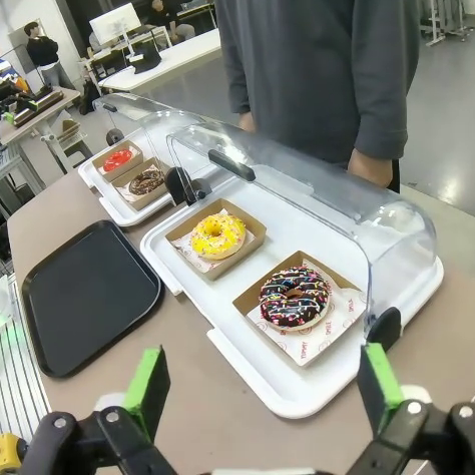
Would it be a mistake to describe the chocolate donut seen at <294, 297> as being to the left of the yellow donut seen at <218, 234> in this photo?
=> Yes
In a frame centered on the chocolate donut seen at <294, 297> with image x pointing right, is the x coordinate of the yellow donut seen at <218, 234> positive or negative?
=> Negative
